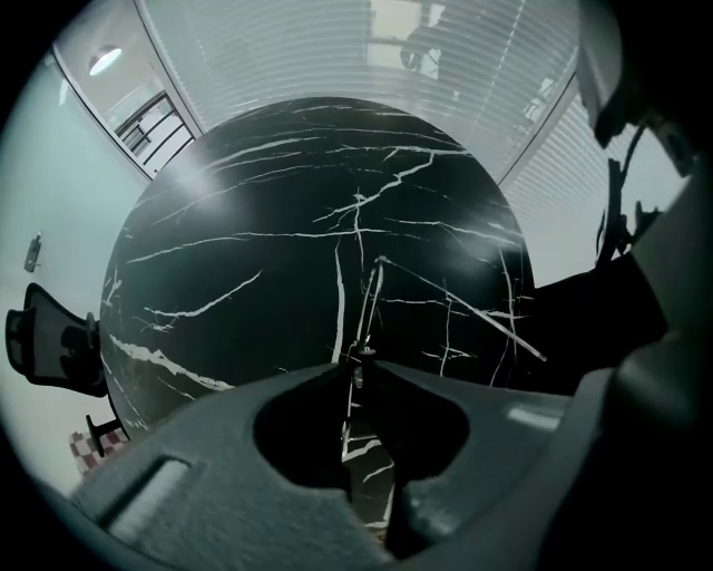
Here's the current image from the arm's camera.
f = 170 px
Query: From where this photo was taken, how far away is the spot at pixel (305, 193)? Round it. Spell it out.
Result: eighteen centimetres
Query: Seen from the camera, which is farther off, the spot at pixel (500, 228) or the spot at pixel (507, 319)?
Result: the spot at pixel (500, 228)
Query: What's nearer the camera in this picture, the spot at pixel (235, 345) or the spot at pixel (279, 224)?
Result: the spot at pixel (235, 345)
